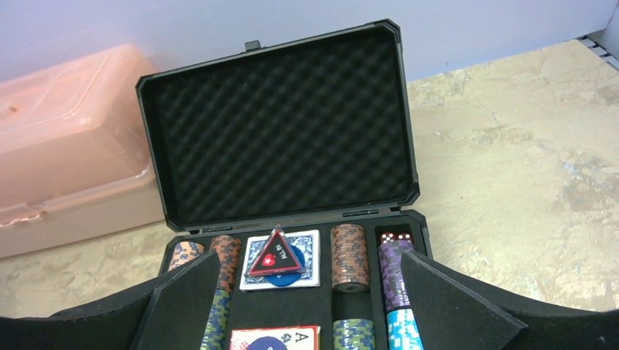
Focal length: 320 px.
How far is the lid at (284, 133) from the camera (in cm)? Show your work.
Actual size ≈ 20.8 cm
Opposite edges: (265, 47), (302, 214)
Apparent size = √((302 − 265)² + (214 − 47)²) = 171 px
Depth = focal length × actual size ÷ apparent size = 320 × 20.8 ÷ 171 = 38.9 cm
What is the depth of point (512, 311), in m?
0.07
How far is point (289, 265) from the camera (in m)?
0.34
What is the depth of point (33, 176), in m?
0.41
